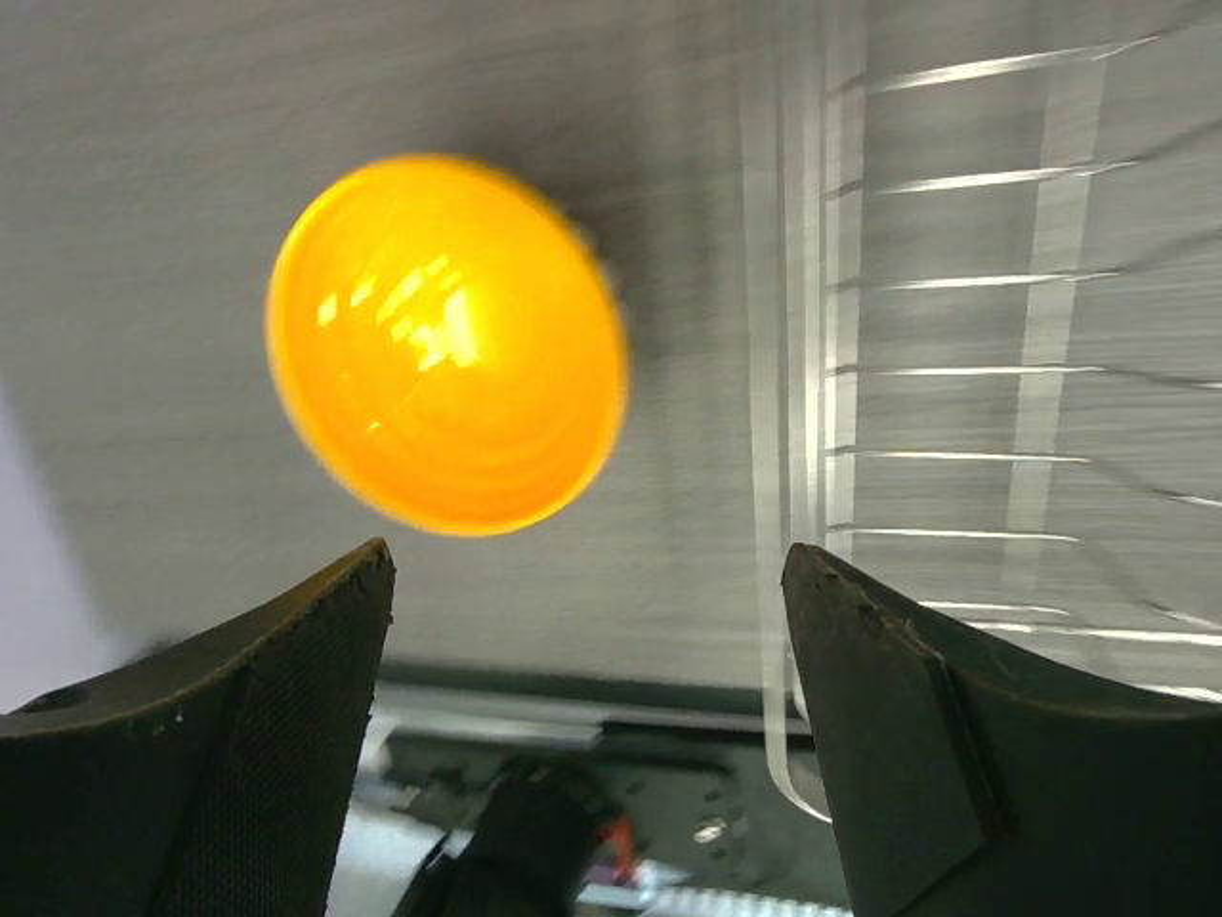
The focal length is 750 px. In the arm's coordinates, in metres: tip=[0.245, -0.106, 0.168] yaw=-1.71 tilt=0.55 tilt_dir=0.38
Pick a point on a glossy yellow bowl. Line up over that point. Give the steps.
Glossy yellow bowl: pixel (447, 352)
Going straight down, the gripper lands at: (719, 352)
Error right in the image: about -0.093 m
Error up in the image: about 0.003 m
Image right, in the arm's axes = (cos(yaw), sin(yaw)) = (cos(-1.71), sin(-1.71)) = (-0.139, -0.990)
Image up, in the arm's axes = (-sin(yaw), cos(yaw)) = (0.990, -0.139)
Move = error right * image right + error up * image up = -0.093 * (-0.139, -0.990) + 0.003 * (0.990, -0.139) = (0.016, 0.092) m
Goal = tip + move = (0.245, -0.106) + (0.016, 0.092) = (0.261, -0.014) m
Distance to move = sqrt(0.016^2 + 0.092^2) = 0.093 m
Lined up to begin with (within 0.02 m)? 0.093 >= 0.02, so no
